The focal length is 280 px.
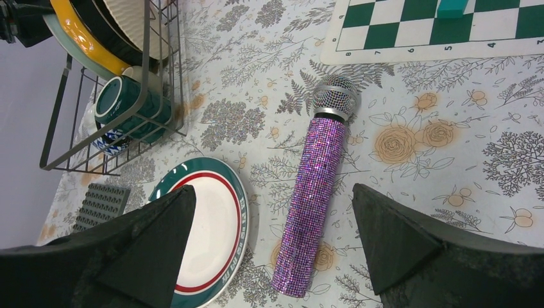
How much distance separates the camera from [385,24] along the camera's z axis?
344 millimetres

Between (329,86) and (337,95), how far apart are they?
1.3cm

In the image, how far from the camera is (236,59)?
1.535 ft

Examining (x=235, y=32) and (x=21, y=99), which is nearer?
(x=235, y=32)

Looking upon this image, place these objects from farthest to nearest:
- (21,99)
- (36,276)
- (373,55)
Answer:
(21,99) > (373,55) > (36,276)

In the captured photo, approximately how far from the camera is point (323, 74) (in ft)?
1.21

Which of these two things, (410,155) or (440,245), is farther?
(410,155)

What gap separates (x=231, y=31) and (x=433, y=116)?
376mm

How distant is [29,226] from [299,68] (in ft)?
2.44

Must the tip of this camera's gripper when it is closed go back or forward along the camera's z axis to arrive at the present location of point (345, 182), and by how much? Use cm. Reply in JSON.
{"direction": "forward", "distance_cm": 15.6}

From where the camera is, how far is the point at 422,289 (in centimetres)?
8.0

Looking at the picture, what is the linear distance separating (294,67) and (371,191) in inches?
12.03

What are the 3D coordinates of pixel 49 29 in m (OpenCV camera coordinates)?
(-0.382, -0.215, 0.464)

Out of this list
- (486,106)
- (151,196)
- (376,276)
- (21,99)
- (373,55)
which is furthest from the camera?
(21,99)

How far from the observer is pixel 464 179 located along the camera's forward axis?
0.823 feet

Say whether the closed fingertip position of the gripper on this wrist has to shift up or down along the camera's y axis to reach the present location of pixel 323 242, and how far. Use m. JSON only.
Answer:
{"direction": "down", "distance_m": 0.073}

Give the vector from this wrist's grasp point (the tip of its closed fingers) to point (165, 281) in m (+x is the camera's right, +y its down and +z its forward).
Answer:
(-0.043, 0.032, -0.038)

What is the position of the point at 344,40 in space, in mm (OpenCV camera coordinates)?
(92, -156, 368)

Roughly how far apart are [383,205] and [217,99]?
1.290 ft

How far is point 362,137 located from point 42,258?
0.30 metres

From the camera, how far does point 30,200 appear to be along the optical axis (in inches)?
26.27

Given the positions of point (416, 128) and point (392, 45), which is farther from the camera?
point (392, 45)

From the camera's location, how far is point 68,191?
610 mm

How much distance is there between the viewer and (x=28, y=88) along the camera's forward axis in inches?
26.76

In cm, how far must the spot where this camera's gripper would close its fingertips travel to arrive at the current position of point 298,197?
13.9

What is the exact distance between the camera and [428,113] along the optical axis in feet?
0.94

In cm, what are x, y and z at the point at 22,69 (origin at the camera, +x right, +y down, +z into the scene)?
(-61.9, -21.5, 67.3)
